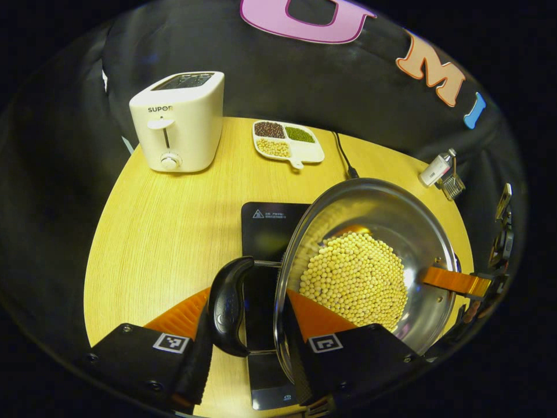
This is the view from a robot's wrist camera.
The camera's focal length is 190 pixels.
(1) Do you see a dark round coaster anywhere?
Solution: No.
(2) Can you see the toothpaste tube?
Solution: No.
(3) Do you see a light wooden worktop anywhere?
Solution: Yes.
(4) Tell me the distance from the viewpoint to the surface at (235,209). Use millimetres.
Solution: Approx. 267 millimetres.
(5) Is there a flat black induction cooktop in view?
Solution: Yes.
